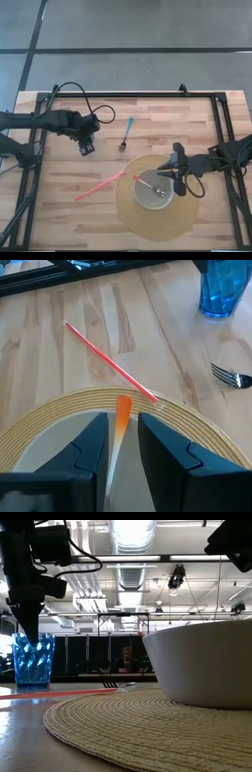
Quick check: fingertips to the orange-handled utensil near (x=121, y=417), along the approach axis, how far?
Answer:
The orange-handled utensil near (x=121, y=417) is 12.4cm ahead.
